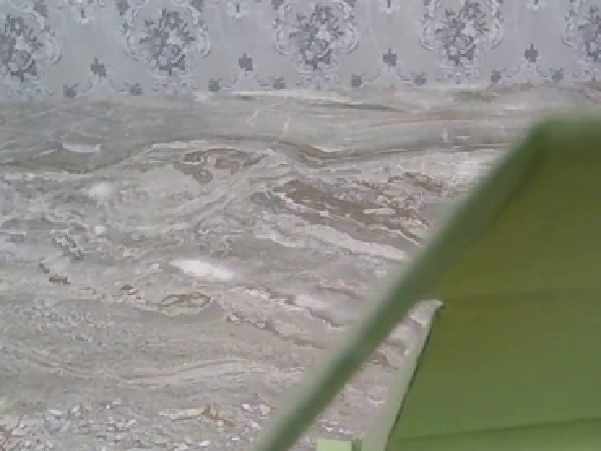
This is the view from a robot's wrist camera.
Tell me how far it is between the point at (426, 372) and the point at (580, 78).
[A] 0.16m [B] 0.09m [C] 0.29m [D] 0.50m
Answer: D
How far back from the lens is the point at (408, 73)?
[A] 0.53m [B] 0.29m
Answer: A
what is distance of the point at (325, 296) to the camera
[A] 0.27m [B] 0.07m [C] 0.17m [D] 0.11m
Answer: A
